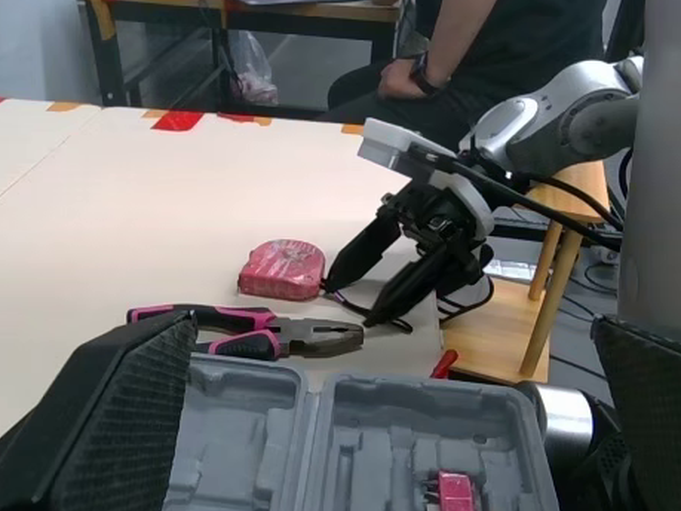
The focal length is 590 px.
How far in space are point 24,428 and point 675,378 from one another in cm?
8.0

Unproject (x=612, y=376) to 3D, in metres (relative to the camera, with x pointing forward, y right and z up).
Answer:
(0.096, 0.045, -0.020)

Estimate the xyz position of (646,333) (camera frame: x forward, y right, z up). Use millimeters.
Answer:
(87, 46, -12)

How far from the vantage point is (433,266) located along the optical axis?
0.401m

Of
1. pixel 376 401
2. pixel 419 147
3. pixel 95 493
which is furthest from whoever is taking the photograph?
pixel 419 147

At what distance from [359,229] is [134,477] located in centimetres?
44.2

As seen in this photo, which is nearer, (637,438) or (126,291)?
(637,438)

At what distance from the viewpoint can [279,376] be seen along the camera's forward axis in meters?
0.344

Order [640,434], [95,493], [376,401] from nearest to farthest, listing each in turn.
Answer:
[95,493] < [640,434] < [376,401]

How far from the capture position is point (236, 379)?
342mm

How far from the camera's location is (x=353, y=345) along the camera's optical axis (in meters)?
0.384

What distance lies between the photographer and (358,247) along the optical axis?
442mm

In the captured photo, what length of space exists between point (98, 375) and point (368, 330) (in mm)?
342

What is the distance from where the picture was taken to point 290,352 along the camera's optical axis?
1.247ft

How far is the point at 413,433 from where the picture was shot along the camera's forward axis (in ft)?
1.053

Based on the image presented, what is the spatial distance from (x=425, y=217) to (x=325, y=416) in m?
0.156

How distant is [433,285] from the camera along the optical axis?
16.21 inches

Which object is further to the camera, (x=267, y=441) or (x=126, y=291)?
(x=126, y=291)

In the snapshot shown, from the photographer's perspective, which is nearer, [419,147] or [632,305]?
[632,305]

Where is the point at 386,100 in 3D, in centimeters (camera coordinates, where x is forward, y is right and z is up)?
(114.5, 9.0, 29.8)

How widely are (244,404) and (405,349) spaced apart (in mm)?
115

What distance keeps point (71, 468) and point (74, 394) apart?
0.034 ft

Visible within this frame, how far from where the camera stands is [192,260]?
0.462 m
